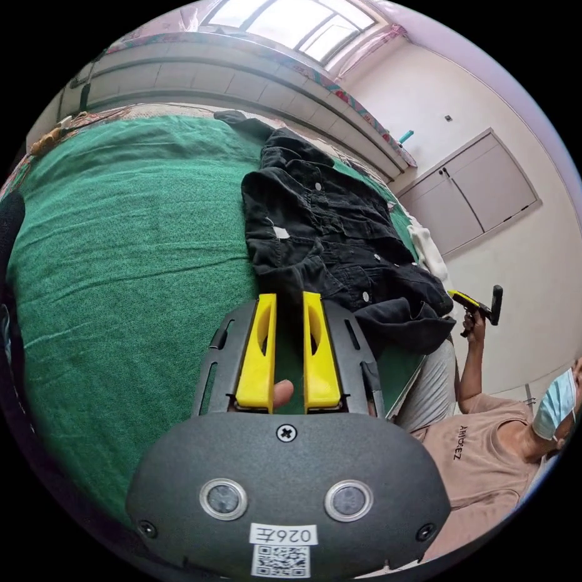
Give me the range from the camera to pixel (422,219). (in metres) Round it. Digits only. 1.77
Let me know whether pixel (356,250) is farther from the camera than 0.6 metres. No.
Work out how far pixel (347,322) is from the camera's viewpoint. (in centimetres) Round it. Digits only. 10
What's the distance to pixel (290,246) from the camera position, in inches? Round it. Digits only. 9
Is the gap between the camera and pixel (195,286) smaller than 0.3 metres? Yes.
